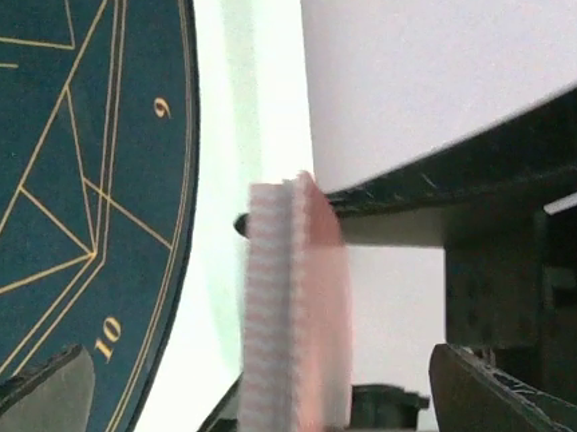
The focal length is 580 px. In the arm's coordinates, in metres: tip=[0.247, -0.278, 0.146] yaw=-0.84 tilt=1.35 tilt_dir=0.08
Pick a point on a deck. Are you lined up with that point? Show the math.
Deck: pixel (295, 317)
Going straight down, the gripper lands at: (259, 354)
Error right in the picture: about -0.023 m (as if seen from straight overhead; perspective puts the point's pixel right of the landing spot)
Error up in the picture: about 0.011 m
Picture right, in the arm's axes = (cos(yaw), sin(yaw)) = (cos(-0.84), sin(-0.84)) = (0.667, -0.745)
Picture up, in the arm's axes = (-sin(yaw), cos(yaw)) = (0.745, 0.667)
Move = error right * picture right + error up * picture up = -0.023 * (0.667, -0.745) + 0.011 * (0.745, 0.667) = (-0.007, 0.024) m
New position = tip + move = (0.247, -0.278) + (-0.007, 0.024) = (0.240, -0.254) m
Distance to move = sqrt((-0.007)^2 + 0.024^2) = 0.025 m
Lined up (within 0.02 m)? 0.025 >= 0.02, so no
